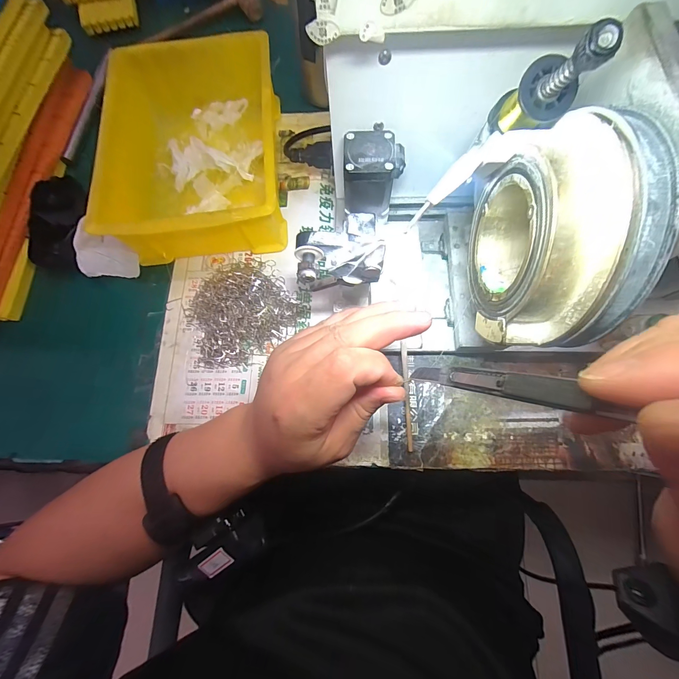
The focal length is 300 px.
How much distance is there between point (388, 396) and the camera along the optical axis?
0.571 ft

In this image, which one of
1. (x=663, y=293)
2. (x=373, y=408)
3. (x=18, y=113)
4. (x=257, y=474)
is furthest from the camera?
(x=18, y=113)

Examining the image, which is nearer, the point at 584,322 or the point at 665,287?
the point at 584,322

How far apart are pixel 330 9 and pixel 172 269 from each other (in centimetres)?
28.1

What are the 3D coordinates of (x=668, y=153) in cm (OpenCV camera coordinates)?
(13.0, -7.4, 11.9)

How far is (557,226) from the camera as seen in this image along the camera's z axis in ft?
0.433

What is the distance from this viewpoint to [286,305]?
0.327 meters

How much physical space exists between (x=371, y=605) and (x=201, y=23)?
752mm

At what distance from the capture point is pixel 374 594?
261mm

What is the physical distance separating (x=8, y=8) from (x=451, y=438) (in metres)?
0.651

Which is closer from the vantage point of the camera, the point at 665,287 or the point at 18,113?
the point at 665,287

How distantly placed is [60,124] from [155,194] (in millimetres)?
170

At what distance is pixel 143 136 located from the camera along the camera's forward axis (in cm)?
35.6

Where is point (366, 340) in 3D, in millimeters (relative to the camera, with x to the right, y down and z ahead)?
(15, 1, 168)

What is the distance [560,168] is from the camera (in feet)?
0.434

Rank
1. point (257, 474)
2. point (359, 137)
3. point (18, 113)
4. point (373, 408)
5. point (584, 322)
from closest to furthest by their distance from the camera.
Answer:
point (584, 322) < point (373, 408) < point (257, 474) < point (359, 137) < point (18, 113)

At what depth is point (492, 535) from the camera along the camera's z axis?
39.2 cm

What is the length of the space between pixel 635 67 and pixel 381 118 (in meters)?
0.161

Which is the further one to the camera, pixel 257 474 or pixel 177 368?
pixel 177 368

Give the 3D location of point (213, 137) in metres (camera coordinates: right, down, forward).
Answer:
(-0.146, -0.234, 0.350)

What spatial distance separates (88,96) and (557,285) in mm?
595

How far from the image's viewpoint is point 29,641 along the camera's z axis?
192 mm

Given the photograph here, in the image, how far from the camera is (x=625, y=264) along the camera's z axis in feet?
0.407
